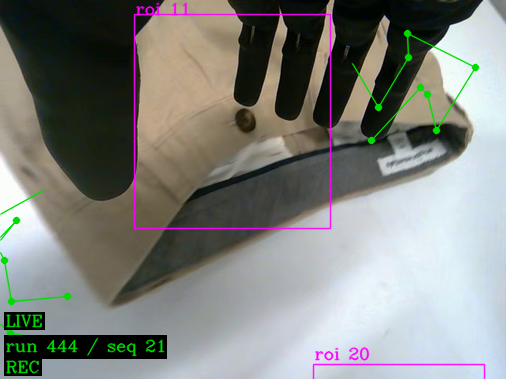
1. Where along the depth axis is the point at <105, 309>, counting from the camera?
17.4 centimetres
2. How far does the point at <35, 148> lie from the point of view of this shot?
18.4 centimetres
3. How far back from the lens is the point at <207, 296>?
19.6 centimetres
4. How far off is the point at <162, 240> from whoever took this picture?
19.4 centimetres
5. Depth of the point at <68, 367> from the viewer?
16.0 centimetres
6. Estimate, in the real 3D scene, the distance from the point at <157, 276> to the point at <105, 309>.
3.3 centimetres
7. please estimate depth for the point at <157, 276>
18.8 centimetres
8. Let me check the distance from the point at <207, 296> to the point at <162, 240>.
4.4 centimetres
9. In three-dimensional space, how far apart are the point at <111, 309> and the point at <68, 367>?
3.2 centimetres
